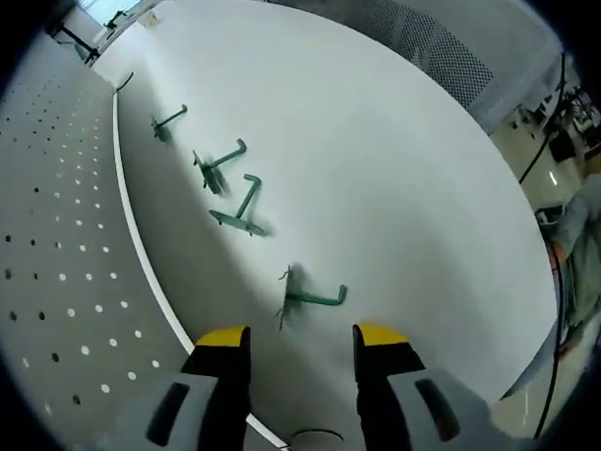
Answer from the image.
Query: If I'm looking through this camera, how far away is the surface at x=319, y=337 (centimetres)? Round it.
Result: 14 centimetres, roughly.
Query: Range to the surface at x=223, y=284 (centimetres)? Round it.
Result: Its depth is about 15 centimetres.
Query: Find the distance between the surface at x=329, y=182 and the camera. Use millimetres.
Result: Roughly 150 millimetres.
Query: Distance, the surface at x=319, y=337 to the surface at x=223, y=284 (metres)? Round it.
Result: About 0.08 metres apart.
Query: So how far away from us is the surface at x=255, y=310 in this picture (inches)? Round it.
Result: It's 6 inches away.
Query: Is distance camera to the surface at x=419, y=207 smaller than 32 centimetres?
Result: Yep
